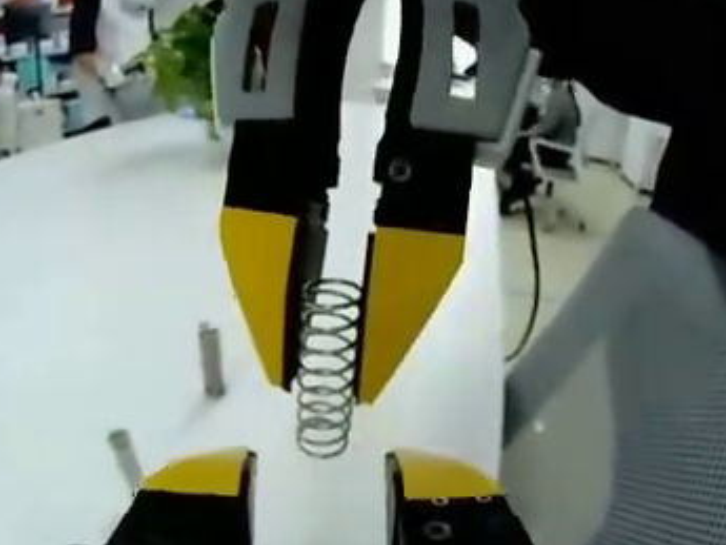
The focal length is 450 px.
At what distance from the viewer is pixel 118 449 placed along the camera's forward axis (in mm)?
179

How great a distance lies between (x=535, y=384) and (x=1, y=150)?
2.95m

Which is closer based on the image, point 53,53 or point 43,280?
point 43,280

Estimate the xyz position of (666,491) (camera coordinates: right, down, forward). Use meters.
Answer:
(0.148, 0.108, 0.160)

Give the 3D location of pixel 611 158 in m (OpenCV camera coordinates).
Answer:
(2.703, -1.173, 4.170)

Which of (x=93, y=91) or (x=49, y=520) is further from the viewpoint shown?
(x=93, y=91)

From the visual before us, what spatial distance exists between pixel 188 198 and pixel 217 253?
8.64 inches

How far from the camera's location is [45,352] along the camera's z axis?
29.8 cm

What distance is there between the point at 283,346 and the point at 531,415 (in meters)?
0.25

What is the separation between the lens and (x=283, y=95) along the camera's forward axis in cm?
10.3

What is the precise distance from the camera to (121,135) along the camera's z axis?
1.13 meters

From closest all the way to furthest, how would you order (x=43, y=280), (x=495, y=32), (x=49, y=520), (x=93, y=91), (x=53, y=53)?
1. (x=495, y=32)
2. (x=49, y=520)
3. (x=43, y=280)
4. (x=93, y=91)
5. (x=53, y=53)

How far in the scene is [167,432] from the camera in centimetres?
25.4

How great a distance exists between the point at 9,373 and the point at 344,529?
281 mm

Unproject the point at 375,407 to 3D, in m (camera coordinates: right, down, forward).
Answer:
(0.009, 0.093, 0.297)

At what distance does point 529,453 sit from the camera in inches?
10.77

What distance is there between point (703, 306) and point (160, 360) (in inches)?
14.27

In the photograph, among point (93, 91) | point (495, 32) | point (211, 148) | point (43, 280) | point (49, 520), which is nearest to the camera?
point (495, 32)

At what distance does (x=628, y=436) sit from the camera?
20.4 centimetres

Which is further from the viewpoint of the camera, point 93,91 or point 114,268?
point 93,91

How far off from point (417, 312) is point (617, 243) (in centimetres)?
23.4

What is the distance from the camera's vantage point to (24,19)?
2.57m

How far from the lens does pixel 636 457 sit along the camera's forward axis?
7.49 inches
